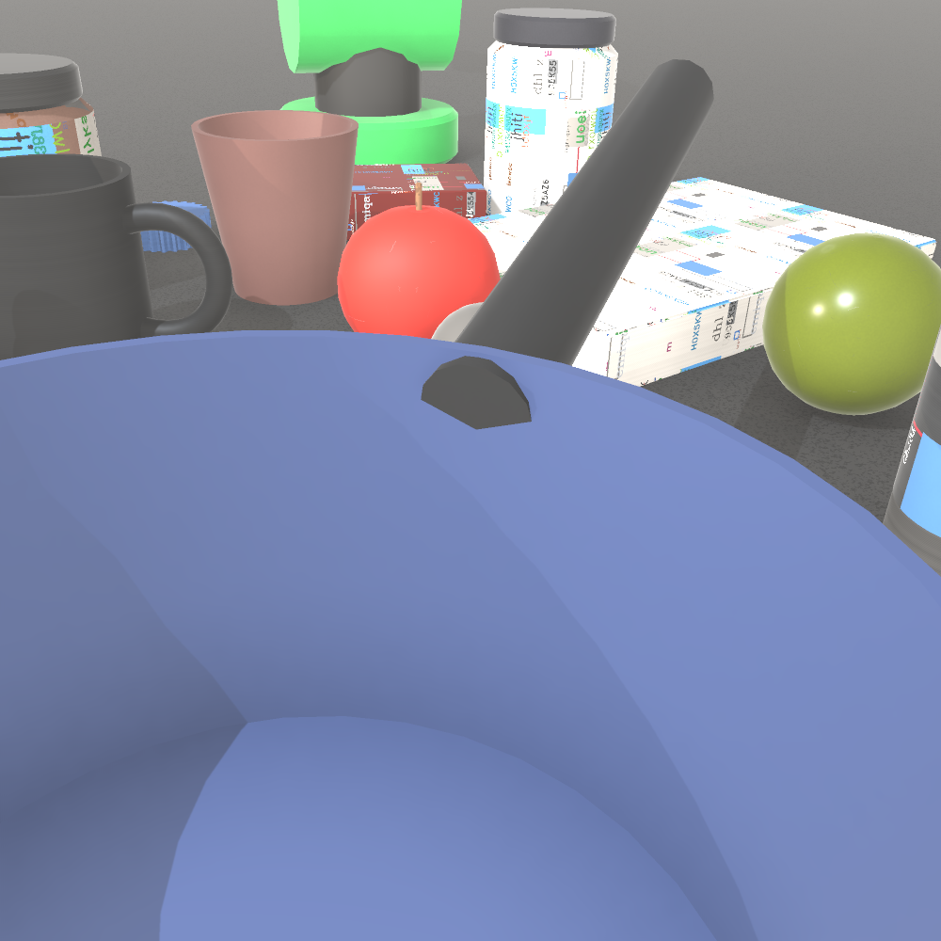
Q1. which one closer to camera, pixel (543, 58) or the ball at (854, 323)?
A1. the ball at (854, 323)

Q2. How far away from the viewer does the cup at (280, 199) sit? A rough figure will do.
A2. 41cm

Q3. Work out whether the jar at (545, 102) or the mug at (89, 256) is the more distant one.
A3. the jar

Q4. Which is nearest the camera out of pixel (528, 11) and pixel (268, 617)?
A4. pixel (268, 617)

Q5. which of pixel (170, 494) and pixel (589, 342) does the camera see from farther away
A5. pixel (589, 342)

Q6. Estimate the true distance between the cup at (280, 199) and the jar at (545, 102). A rough figure will do.
A6. 18cm

